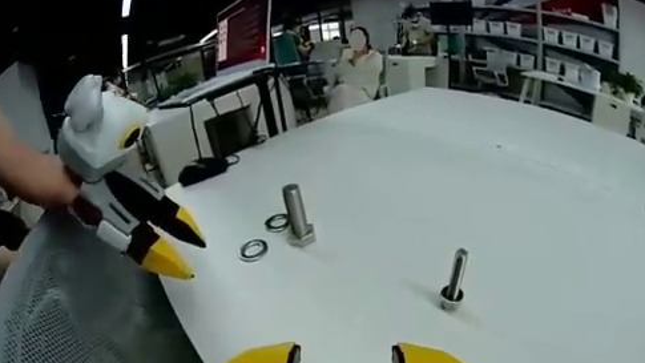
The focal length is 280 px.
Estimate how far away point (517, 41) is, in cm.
336.8
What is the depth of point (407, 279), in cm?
25.3
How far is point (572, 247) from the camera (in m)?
0.240
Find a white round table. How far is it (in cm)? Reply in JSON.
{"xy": [531, 198], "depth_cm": 32.9}
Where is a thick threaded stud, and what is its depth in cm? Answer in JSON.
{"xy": [295, 212], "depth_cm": 29.8}
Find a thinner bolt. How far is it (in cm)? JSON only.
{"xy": [455, 279], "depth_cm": 20.2}
